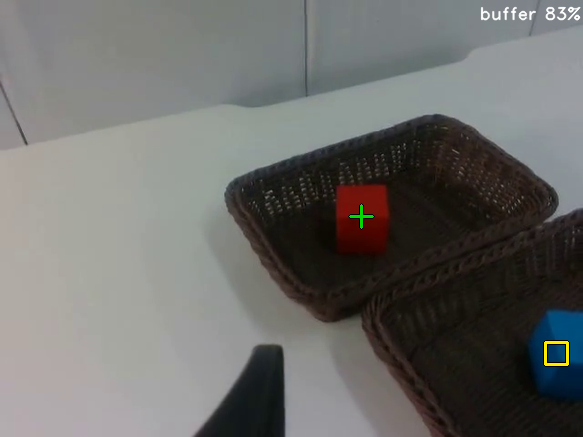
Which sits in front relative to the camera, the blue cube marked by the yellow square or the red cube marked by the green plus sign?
the blue cube
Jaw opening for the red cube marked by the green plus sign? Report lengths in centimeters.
~5.0 cm
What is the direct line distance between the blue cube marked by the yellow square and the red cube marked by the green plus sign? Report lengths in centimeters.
~19.7 cm
